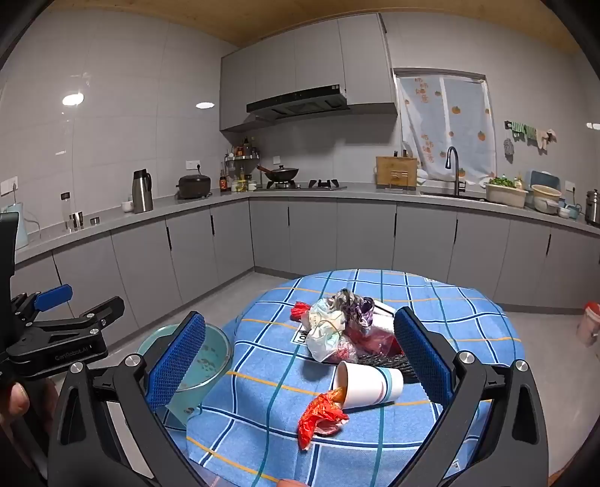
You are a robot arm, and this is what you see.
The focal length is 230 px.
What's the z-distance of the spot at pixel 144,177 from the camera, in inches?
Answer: about 44.3 in
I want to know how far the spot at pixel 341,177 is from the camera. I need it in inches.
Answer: about 82.3 in
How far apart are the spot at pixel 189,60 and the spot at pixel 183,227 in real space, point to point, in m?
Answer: about 1.817 m
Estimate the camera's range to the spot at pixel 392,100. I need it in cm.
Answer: about 138.4 cm
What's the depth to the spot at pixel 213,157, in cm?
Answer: about 221.9 cm
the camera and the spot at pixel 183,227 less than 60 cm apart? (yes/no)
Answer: no
